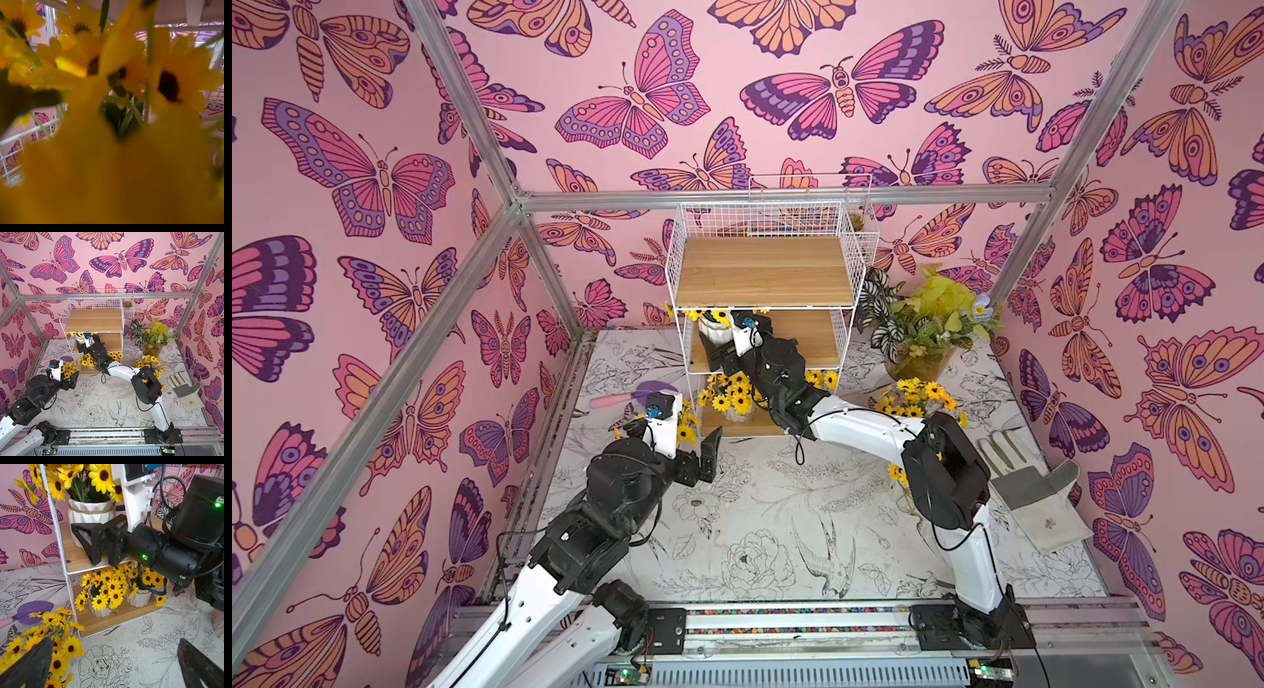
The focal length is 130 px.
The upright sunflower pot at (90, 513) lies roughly 7 in from the fingertips.
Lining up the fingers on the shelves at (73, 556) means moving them 3 in left and 0 in up.
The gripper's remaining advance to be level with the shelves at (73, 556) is 6 in.
